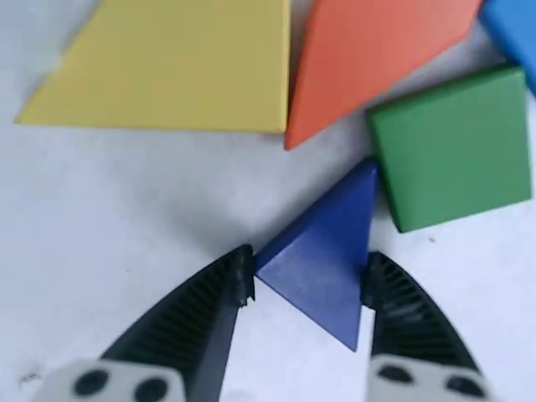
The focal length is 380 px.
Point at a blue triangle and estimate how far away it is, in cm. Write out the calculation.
Position in the image: (313, 263)
Edge pixels: (269, 243), (367, 255)
Size in the image = √((367 - 269)² + (255 - 243)²) = 99 px
Physical size ≈ 3.3 cm
Distance from the camera = focal length · physical size / size in the image = 380 · 3.3 / 99 = 12.7 cm
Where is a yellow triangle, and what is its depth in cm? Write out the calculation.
Position in the image: (194, 64)
Edge pixels: (63, 59), (287, 66)
Size in the image = √((287 - 63)² + (66 - 59)²) = 224 px
Physical size ≈ 5.8 cm
Distance from the camera = focal length · physical size / size in the image = 380 · 5.8 / 224 = 9.8 cm
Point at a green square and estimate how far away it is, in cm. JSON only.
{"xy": [450, 140], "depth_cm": 10.9}
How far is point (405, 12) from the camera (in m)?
0.093
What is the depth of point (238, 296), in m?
0.115
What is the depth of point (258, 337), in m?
0.155
